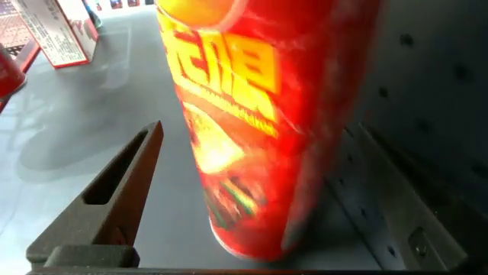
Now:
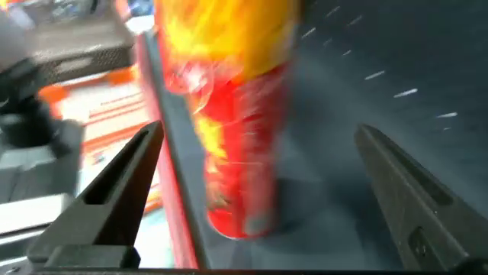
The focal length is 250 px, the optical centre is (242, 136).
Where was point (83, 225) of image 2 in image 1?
on the gripper
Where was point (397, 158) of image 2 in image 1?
on the gripper
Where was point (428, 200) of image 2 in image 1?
on the gripper
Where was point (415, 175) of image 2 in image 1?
on the gripper
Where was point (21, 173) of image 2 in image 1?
out of view
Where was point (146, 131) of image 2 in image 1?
on the gripper
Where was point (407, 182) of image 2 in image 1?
on the gripper
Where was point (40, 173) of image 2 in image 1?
out of view
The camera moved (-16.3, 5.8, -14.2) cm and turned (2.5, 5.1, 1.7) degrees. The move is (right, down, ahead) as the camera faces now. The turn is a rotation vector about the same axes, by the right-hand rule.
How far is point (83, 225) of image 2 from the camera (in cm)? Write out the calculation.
Same point in image 1: it moves with the camera, so can't triangulate
Estimated depth ≈ 6.9 cm
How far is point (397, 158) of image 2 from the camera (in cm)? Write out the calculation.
Same point in image 1: it moves with the camera, so can't triangulate
Estimated depth ≈ 9.6 cm
